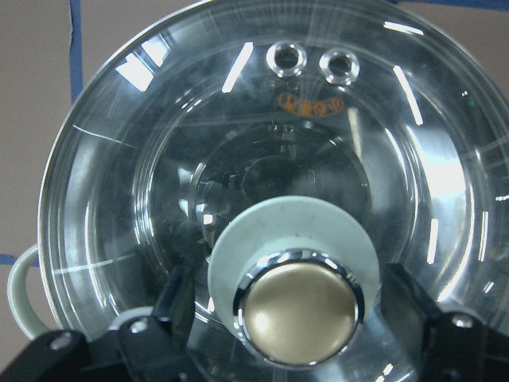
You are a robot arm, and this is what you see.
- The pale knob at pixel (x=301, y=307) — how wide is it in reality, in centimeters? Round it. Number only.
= 4
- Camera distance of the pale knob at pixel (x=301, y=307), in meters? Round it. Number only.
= 0.12
